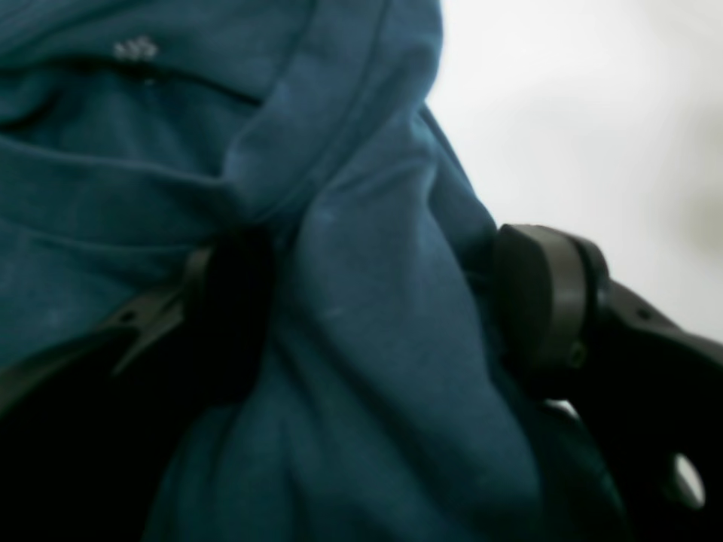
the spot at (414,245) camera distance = 8.8 centimeters
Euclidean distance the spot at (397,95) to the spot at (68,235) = 8.7 centimeters
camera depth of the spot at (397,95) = 10.1 centimeters
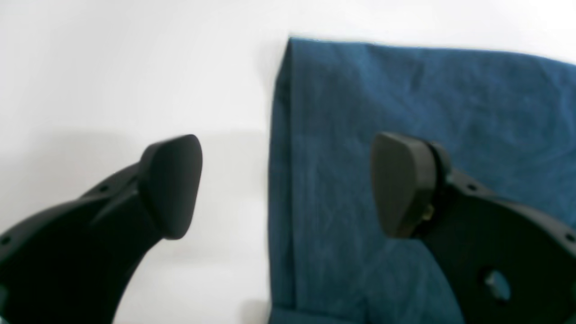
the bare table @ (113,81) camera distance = 17.9 centimeters
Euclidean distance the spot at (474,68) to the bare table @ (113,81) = 25.4 centimeters
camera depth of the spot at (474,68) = 16.1 centimeters
